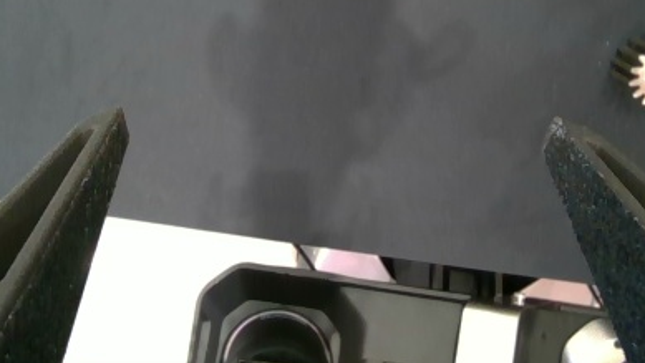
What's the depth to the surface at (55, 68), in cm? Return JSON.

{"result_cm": 34.9}

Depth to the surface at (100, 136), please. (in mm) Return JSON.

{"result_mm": 109}

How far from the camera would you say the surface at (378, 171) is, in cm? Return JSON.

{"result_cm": 38.7}

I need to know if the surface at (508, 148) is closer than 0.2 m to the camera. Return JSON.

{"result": false}

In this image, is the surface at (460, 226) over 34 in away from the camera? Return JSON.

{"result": false}

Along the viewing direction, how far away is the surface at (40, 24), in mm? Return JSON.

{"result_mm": 335}

